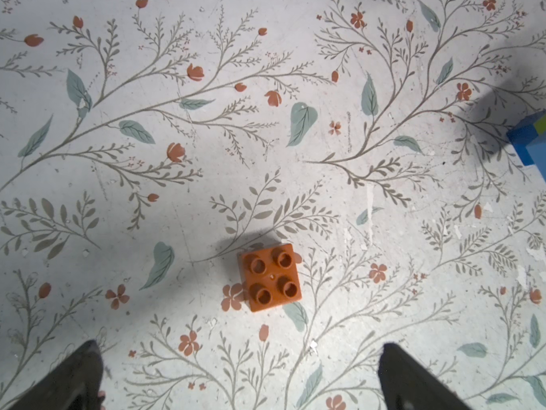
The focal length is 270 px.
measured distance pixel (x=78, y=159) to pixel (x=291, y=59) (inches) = 6.1
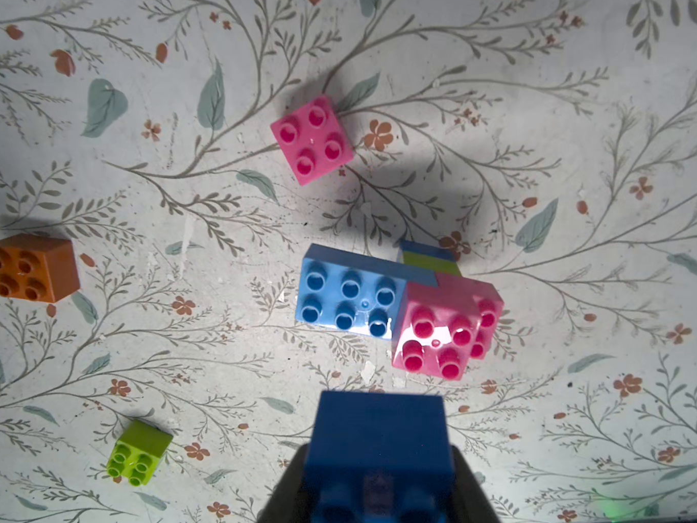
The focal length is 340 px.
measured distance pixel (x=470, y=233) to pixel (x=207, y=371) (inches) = 8.0
